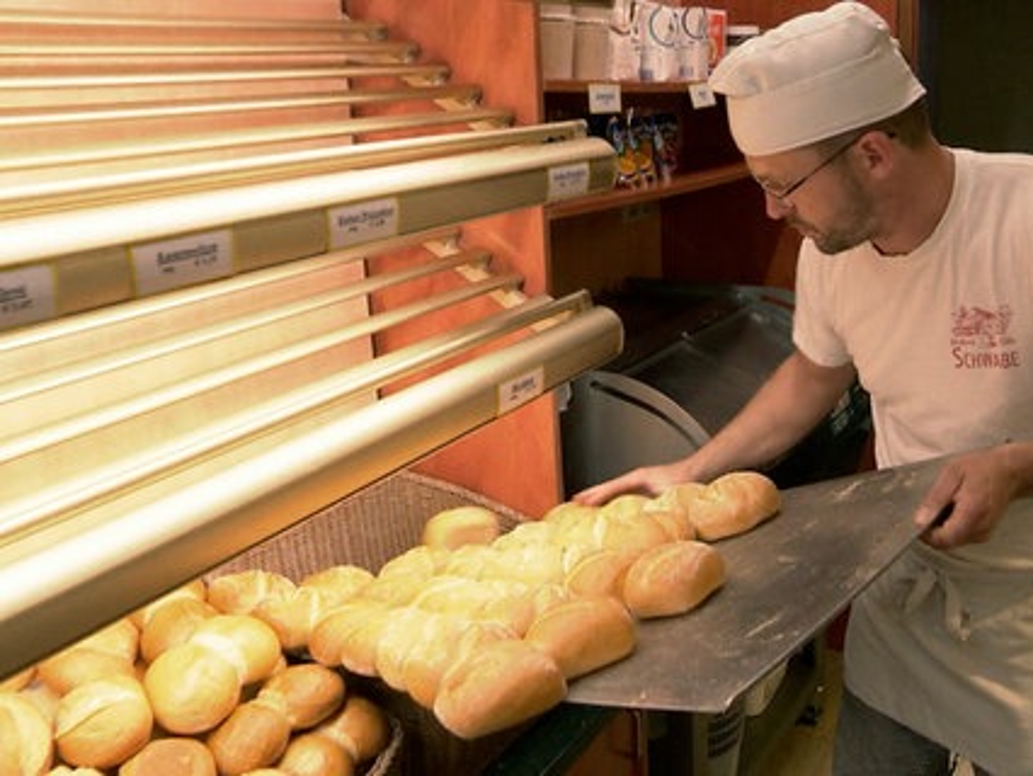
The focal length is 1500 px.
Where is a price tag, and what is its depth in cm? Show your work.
Location: (183, 260)
Endpoints: (134, 272), (234, 248)
Span in pixels = √((234 − 134)² + (272 − 248)²) = 103 px
Real span ≈ 7.6 cm
Depth = focal length × real span / span in pixels = 1500 × 7.6 / 103 = 110.7 cm
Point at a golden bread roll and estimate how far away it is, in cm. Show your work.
Location: (498, 689)
Endpoints: (435, 711), (558, 668)
Span in pixels = √((558 − 435)² + (711 − 668)²) = 130 px
Real span ≈ 11.0 cm
Depth = focal length × real span / span in pixels = 1500 × 11.0 / 130 = 126.9 cm
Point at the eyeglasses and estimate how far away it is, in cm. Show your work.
Location: (811, 173)
Endpoints: (772, 197), (864, 134)
Span in pixels = √((864 − 772)² + (197 − 134)²) = 112 px
Real span ≈ 12.0 cm
Depth = focal length × real span / span in pixels = 1500 × 12.0 / 112 = 160.7 cm
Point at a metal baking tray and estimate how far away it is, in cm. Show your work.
Location: (767, 592)
Endpoints: (588, 704), (937, 461)
Span in pixels = √((937 − 588)² + (704 − 461)²) = 425 px
Real span ≈ 39.2 cm
Depth = focal length × real span / span in pixels = 1500 × 39.2 / 425 = 138.4 cm
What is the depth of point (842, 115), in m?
1.55
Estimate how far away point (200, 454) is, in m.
1.22
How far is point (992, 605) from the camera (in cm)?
175.7
